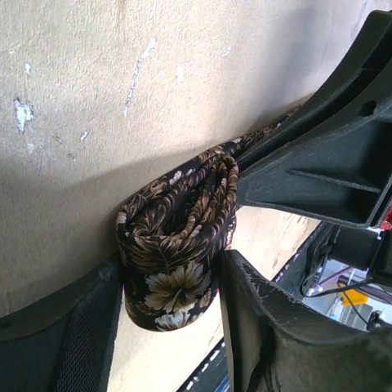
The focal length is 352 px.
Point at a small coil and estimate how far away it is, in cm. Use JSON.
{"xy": [175, 237], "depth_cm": 13.2}
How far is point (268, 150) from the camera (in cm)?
18.9
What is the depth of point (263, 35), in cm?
19.4
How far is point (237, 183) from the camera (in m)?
0.178
